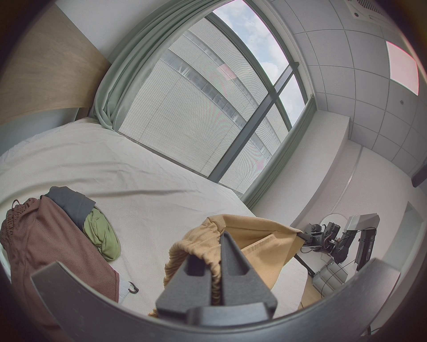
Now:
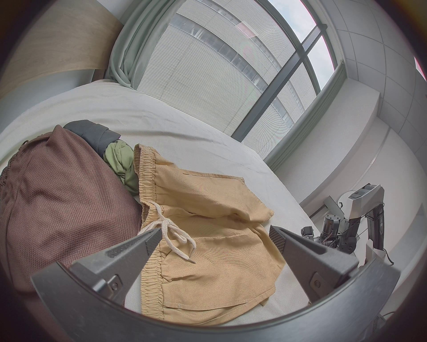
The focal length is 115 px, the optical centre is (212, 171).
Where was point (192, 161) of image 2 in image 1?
[161, 221]
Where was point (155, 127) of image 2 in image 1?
[129, 184]
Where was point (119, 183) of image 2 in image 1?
[97, 254]
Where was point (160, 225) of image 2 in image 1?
[132, 290]
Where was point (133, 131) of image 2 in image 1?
[108, 191]
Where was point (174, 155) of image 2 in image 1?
[145, 216]
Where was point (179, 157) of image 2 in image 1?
[149, 218]
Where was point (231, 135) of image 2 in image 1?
[208, 176]
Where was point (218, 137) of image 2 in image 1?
[193, 183]
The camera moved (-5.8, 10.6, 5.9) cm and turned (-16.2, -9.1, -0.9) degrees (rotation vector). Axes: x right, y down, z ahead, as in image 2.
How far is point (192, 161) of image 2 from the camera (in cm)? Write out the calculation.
In image 1: (161, 221)
Lens distortion: too large to triangulate
Depth ≈ 42.5 cm
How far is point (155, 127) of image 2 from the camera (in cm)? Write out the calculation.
In image 1: (129, 184)
Lens distortion: too large to triangulate
Depth ≈ 44.7 cm
